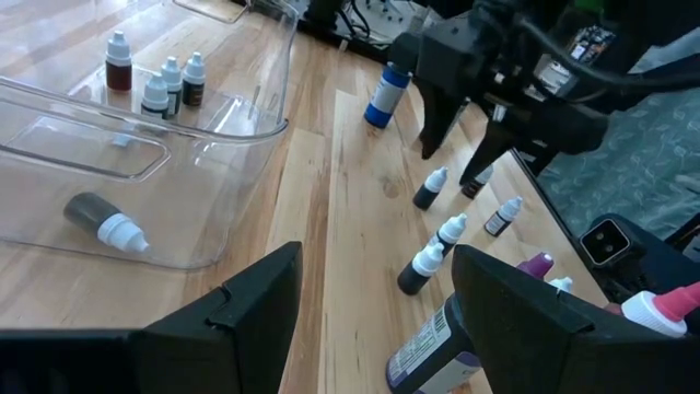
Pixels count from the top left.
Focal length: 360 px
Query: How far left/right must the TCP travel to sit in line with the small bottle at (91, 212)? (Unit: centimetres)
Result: Left by 14.9 cm.
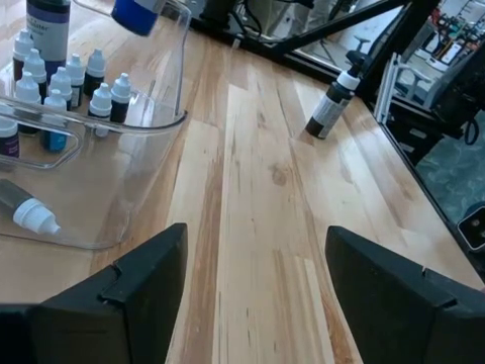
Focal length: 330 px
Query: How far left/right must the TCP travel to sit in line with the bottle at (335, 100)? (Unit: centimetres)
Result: Right by 12.7 cm.
